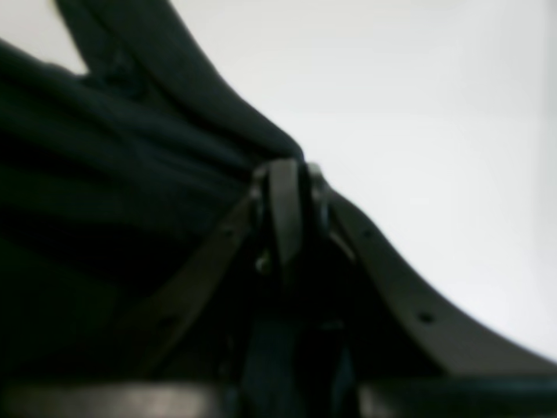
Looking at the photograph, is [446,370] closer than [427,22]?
Yes

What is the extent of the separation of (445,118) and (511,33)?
0.128 m

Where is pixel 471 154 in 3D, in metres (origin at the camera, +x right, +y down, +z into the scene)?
(0.133, -0.038, 0.211)

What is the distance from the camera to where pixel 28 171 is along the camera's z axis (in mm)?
151

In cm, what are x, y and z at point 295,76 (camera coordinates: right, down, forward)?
(1.2, -9.1, 21.9)

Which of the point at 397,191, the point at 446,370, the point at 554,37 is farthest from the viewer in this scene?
the point at 554,37

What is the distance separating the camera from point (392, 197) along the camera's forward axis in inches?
7.60

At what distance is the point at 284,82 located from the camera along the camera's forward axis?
21.6 cm

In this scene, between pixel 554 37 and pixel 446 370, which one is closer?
pixel 446 370

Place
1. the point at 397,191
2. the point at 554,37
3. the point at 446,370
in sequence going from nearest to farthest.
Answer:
the point at 446,370, the point at 397,191, the point at 554,37

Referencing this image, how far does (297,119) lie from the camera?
0.677 feet

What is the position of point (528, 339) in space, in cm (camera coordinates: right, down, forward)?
(14.1, 7.4, 16.9)

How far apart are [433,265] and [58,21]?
278mm

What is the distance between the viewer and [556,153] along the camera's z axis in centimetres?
21.9

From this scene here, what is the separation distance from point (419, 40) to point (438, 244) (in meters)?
0.168

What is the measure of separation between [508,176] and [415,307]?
20.4cm

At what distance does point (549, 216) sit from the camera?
0.199 m

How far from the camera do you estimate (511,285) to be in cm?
18.0

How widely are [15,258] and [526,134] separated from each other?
1.037 feet

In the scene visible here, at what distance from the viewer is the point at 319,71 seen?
22.3 cm

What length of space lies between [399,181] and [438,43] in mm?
136

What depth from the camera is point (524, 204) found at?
201 mm
